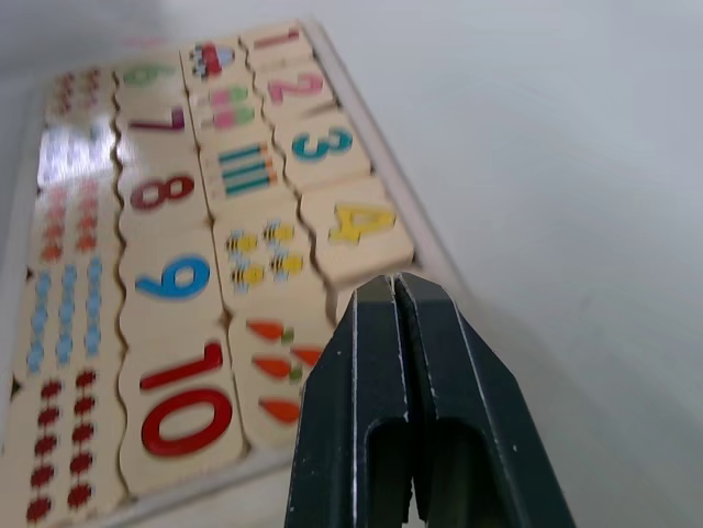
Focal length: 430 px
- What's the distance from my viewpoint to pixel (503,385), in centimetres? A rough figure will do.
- Close to 6 centimetres.
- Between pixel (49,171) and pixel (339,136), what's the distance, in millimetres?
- roughly 106 millimetres
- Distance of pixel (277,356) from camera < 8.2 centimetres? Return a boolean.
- false
